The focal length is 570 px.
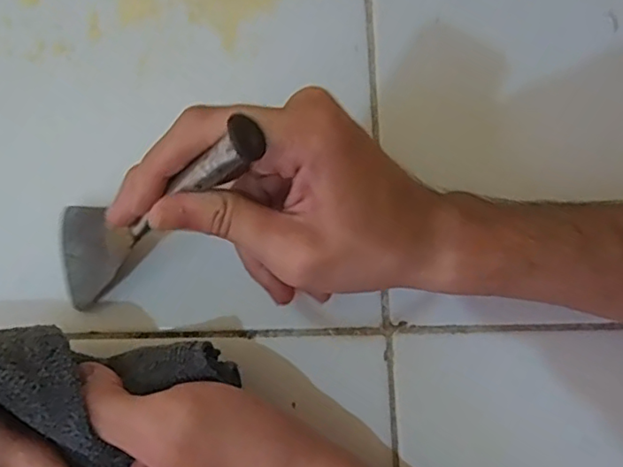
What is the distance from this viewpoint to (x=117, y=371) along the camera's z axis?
22.8 centimetres

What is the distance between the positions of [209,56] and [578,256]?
0.700 ft

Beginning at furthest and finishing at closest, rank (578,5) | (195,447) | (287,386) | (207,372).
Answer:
(578,5), (287,386), (207,372), (195,447)

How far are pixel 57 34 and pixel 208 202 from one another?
16.7cm

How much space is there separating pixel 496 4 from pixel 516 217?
149 mm

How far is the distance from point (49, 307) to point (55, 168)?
0.244 feet

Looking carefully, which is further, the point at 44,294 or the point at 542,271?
the point at 44,294

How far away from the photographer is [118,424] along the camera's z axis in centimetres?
19.8

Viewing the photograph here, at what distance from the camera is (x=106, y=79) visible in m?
0.31

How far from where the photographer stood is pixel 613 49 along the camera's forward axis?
33.7cm

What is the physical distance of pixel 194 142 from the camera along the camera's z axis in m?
0.22

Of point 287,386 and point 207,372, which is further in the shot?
point 287,386

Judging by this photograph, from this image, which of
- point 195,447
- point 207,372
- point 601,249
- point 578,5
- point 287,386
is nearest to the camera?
point 195,447

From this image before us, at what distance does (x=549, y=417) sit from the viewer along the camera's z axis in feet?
0.96

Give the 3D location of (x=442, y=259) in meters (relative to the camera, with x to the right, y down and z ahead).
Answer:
(0.055, 0.011, 0.245)

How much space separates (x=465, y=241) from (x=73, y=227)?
18.9 cm

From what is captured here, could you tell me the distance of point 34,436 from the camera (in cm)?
19.8

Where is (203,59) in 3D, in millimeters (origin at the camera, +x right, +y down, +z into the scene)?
(-60, -97, 316)

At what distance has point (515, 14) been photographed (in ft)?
1.11

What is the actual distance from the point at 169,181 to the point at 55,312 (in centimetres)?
10.6

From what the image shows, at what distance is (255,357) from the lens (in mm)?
282

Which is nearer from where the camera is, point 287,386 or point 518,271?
point 518,271

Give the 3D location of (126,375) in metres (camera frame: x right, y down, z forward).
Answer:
(-0.074, 0.057, 0.226)
